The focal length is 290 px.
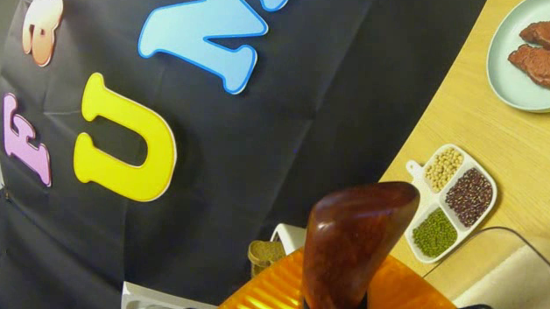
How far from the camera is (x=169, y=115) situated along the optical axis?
619 mm

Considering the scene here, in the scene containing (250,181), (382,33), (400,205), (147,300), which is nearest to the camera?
(400,205)

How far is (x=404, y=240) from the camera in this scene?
1.313 ft

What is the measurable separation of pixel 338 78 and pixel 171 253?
2.396ft

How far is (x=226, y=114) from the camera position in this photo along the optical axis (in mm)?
609

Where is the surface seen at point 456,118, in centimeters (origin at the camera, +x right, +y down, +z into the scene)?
(29.3, -6.2, 38.5)

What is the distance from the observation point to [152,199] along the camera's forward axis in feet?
2.28

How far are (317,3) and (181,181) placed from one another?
1.842 feet

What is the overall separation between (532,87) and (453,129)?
0.17m

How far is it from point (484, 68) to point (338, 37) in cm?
29.9

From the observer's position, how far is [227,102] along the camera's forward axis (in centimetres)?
59.8

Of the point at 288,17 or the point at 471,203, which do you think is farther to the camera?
the point at 288,17

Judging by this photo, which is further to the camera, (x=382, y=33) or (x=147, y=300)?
(x=382, y=33)

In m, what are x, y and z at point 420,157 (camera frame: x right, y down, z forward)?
(0.254, 0.010, 0.447)

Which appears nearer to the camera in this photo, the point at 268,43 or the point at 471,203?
the point at 471,203

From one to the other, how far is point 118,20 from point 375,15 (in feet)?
2.00

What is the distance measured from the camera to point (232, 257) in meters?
0.77

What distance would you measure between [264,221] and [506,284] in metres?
0.58

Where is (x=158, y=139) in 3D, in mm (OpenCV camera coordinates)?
(-277, -33, 628)

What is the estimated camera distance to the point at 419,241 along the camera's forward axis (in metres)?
0.35

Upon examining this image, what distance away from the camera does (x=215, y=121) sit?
0.62 meters

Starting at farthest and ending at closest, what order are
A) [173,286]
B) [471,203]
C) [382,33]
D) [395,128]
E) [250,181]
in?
[173,286]
[250,181]
[395,128]
[382,33]
[471,203]

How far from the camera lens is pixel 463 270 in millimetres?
257
